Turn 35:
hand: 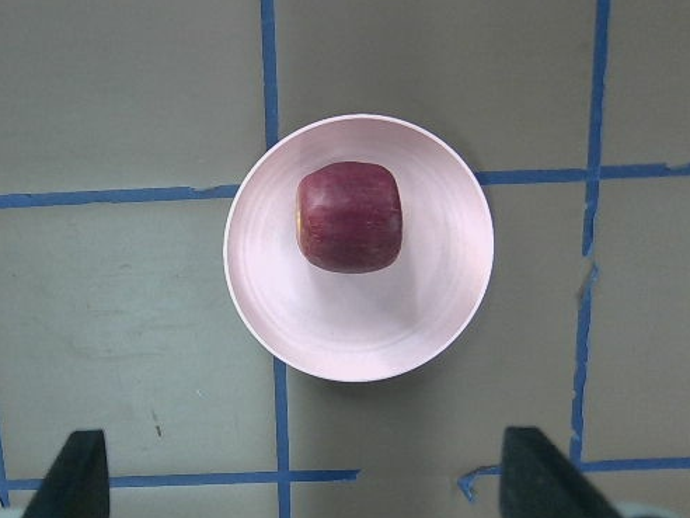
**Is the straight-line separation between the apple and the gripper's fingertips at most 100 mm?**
No

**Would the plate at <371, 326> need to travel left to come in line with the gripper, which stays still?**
Yes

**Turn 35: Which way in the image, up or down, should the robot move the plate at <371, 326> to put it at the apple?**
Up

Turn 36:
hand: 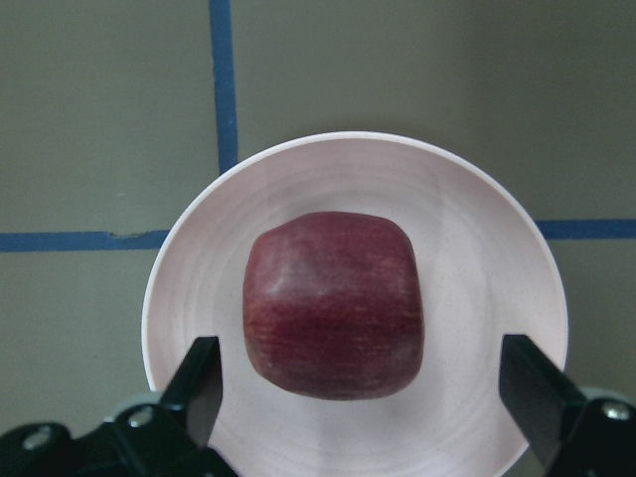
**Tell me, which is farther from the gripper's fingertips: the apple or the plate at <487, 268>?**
The plate

